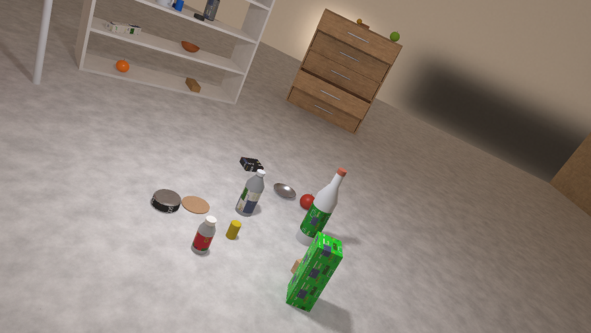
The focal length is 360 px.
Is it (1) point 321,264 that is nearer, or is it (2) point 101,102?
(1) point 321,264

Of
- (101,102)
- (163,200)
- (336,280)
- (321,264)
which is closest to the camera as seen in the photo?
(321,264)

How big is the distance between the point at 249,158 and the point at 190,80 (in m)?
0.833

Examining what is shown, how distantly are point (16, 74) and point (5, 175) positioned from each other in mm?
724

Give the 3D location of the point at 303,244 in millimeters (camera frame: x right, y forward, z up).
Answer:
(29, 1272, -271)

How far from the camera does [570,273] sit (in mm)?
2220

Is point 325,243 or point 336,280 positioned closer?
point 325,243

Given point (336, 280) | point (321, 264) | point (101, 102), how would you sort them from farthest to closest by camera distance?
point (101, 102) > point (336, 280) > point (321, 264)

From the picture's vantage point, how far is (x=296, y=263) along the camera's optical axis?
43.47 inches

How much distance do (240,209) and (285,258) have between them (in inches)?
9.25

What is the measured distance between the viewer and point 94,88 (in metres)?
1.656

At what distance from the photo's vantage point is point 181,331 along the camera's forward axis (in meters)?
0.790

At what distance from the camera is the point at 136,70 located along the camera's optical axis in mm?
2047

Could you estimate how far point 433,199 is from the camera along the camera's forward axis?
2.336m

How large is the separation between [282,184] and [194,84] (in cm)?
97.5

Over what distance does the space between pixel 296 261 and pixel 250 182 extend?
0.310m

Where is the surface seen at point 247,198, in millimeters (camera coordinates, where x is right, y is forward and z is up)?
(-166, 1243, -109)

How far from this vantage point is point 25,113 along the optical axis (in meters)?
1.250

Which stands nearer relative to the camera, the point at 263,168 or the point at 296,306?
the point at 296,306

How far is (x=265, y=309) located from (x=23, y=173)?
0.760 m

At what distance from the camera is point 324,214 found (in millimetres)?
1222

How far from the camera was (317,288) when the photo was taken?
3.174 feet

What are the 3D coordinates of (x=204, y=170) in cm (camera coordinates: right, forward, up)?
(-36.0, 143.3, -1.4)
